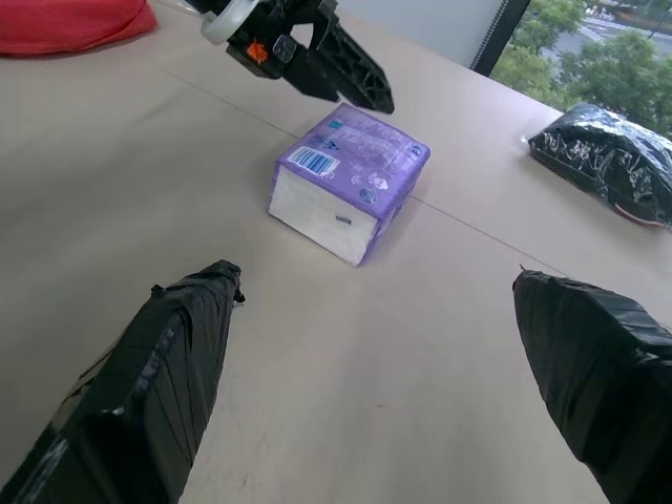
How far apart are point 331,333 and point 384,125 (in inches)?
7.66

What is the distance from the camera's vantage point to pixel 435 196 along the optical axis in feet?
1.297

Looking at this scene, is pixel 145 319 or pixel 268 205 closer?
pixel 145 319

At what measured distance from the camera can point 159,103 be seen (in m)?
0.389

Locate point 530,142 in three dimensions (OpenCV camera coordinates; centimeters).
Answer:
(24.4, -13.6, 50.1)

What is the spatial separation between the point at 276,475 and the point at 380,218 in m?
0.163

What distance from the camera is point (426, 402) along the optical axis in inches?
9.57

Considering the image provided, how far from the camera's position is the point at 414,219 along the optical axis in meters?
0.363

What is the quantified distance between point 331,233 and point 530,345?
215 millimetres

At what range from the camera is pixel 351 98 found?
29.4 cm

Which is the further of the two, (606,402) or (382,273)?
(382,273)

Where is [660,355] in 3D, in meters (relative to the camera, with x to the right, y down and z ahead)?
(0.049, 0.015, 0.061)

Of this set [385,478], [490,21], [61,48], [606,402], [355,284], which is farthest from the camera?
[490,21]

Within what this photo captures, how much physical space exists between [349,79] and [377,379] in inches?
7.66

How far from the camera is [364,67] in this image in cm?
27.6

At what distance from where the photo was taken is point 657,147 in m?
0.474

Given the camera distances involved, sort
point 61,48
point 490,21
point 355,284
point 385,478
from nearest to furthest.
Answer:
point 385,478
point 355,284
point 61,48
point 490,21

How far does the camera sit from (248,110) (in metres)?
0.412

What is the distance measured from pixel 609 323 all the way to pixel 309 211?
0.795 feet

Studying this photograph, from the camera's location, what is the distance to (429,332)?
11.07 inches

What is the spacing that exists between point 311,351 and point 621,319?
0.655ft

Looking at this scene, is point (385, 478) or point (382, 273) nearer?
point (385, 478)

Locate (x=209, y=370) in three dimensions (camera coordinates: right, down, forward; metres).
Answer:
(-0.024, 0.024, 0.083)
